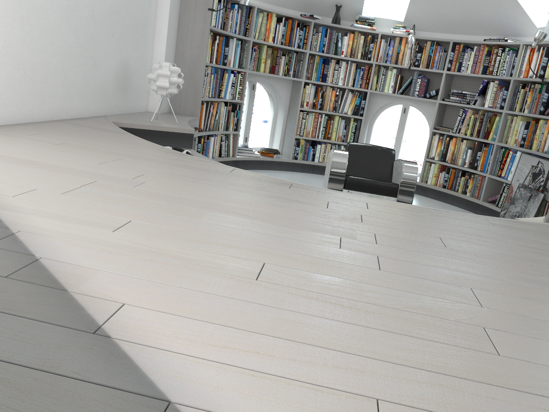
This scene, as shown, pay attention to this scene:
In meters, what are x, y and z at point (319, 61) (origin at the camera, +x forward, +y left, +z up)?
(6.51, -0.62, 1.78)

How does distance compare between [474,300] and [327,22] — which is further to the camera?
[327,22]

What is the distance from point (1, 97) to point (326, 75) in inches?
178

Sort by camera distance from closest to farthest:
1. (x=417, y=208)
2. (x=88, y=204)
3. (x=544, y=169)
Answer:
(x=88, y=204), (x=417, y=208), (x=544, y=169)

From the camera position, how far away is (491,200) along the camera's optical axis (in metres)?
5.71

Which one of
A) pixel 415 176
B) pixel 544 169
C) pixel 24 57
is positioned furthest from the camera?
pixel 544 169

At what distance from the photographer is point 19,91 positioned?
2989 mm

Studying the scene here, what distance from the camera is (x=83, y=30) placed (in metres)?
3.56

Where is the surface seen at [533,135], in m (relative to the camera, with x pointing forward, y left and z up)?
(5.20, -2.84, 0.62)

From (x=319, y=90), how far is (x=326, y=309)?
5712 mm

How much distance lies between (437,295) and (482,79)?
5.56m

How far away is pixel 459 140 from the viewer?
6.08 metres

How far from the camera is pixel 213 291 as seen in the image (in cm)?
115

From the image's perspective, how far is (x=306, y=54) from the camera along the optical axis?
6.37m

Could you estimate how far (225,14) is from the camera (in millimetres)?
5353

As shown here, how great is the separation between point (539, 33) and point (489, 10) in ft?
3.27

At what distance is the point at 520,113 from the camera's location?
17.5 feet

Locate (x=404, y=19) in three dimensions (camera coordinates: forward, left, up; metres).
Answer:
(6.46, -1.77, 2.34)

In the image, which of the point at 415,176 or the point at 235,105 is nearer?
the point at 415,176

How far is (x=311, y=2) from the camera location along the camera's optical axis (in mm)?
6359

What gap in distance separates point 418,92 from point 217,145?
2789 mm

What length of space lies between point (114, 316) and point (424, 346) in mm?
668

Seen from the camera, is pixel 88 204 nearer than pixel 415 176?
Yes
